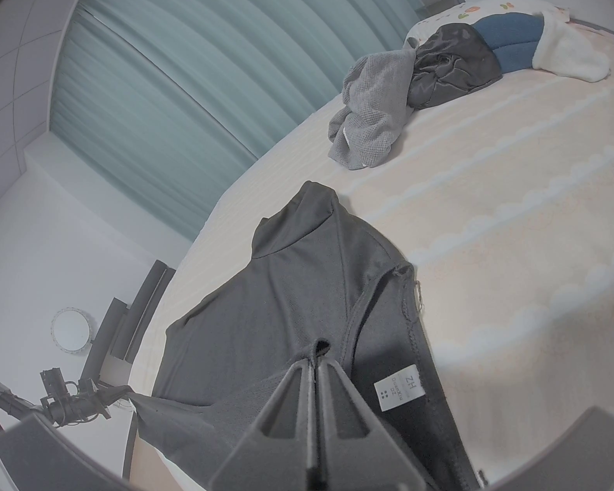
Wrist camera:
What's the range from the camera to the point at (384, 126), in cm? 24.2cm
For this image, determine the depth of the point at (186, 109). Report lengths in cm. 133.0cm
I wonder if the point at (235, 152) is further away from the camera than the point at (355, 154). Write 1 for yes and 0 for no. 1
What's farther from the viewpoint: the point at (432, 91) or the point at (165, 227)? The point at (165, 227)
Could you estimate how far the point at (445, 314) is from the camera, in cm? 11.2cm
